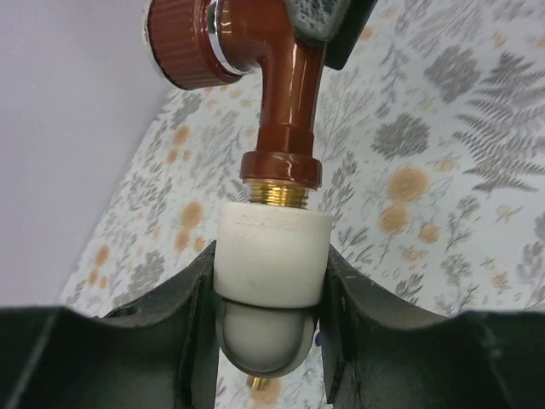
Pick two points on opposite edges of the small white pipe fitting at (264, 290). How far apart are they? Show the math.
Actual size ≈ 3.4 cm
Edges: (214, 284), (319, 298)
Size in the image = √((319 − 214)² + (298 − 284)²) = 106 px
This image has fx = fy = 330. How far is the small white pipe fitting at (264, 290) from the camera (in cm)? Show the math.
Depth = focal length × actual size ÷ size in the image = 330 × 3.4 ÷ 106 = 10.6 cm
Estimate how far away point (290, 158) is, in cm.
10.5
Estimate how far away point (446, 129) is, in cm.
34.9
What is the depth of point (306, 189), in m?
0.110
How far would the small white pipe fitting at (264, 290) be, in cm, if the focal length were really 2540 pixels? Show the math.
Depth = focal length × actual size ÷ size in the image = 2540 × 3.4 ÷ 106 = 81.5 cm
